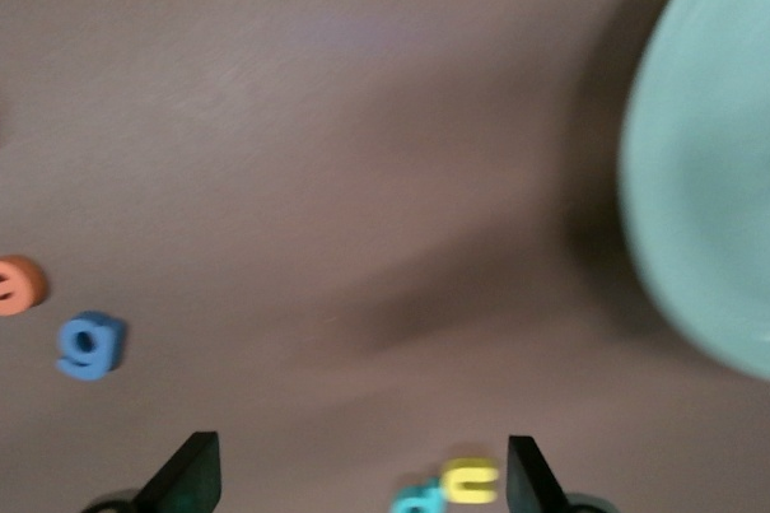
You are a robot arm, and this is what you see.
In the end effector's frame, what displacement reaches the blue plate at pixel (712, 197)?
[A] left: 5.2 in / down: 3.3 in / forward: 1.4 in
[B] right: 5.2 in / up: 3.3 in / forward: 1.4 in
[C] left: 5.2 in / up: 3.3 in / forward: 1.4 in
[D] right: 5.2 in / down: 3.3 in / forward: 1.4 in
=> B
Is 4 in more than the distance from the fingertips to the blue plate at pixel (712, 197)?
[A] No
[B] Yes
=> A
